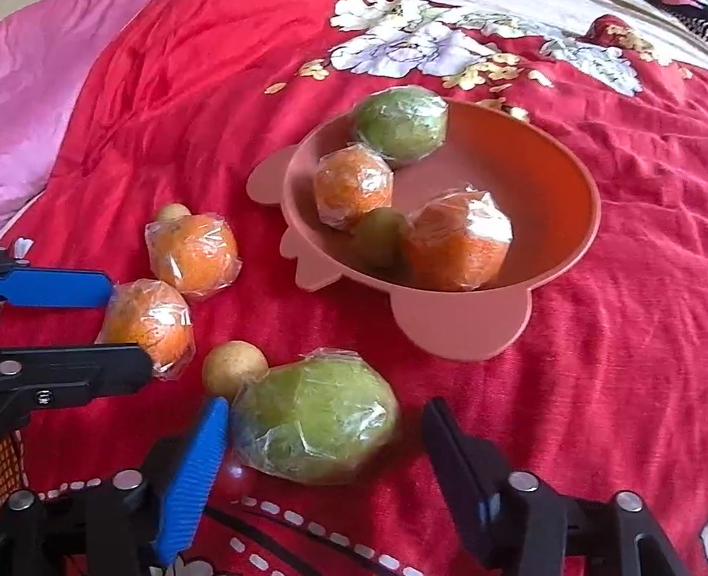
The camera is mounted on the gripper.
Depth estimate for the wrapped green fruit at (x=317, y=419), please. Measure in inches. approximately 4.0 inches
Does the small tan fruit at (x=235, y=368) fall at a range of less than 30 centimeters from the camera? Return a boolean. true
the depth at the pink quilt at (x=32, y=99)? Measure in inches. approximately 9.9 inches
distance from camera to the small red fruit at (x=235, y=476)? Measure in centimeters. approximately 11.4 centimeters
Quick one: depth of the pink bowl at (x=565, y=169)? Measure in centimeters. approximately 16.1 centimeters
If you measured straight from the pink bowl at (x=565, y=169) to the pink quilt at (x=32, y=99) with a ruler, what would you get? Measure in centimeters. approximately 44.3 centimeters
